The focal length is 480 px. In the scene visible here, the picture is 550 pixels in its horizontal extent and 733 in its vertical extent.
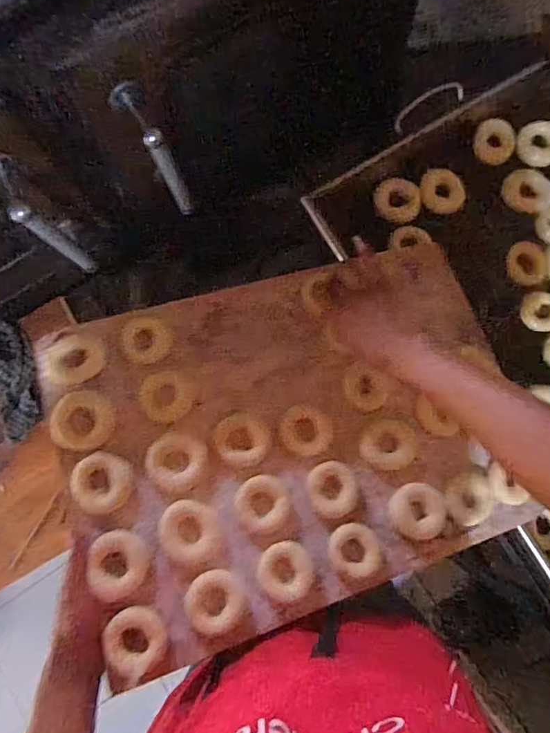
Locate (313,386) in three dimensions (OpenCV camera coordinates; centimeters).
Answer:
(5.1, 2.4, 64.4)

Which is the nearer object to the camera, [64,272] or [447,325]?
[447,325]

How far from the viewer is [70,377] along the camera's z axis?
60.4 cm

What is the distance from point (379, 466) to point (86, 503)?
0.365m

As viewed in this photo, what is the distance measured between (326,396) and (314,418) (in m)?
0.033

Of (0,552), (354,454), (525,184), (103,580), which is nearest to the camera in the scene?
(103,580)

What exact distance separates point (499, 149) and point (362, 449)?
0.576 m

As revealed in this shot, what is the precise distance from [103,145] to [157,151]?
179 millimetres

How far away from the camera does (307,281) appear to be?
0.652m

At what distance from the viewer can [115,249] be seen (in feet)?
2.824

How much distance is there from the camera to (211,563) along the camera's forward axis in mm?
581

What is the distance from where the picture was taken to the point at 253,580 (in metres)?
0.584

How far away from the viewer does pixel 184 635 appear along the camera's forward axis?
0.555 m

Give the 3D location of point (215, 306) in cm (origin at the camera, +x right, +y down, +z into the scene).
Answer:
(-8.0, -8.3, 65.1)

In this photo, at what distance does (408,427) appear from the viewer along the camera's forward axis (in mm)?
651

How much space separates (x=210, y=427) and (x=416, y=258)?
407 mm

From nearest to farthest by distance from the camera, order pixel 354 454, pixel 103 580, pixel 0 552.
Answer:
pixel 103 580
pixel 354 454
pixel 0 552

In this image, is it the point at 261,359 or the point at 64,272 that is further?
the point at 64,272

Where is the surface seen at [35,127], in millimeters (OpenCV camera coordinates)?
(-336, -337, 668)

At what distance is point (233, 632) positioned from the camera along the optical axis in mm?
564

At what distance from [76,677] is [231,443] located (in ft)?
0.957

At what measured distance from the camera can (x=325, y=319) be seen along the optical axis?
0.647 m

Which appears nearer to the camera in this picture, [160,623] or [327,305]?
[160,623]
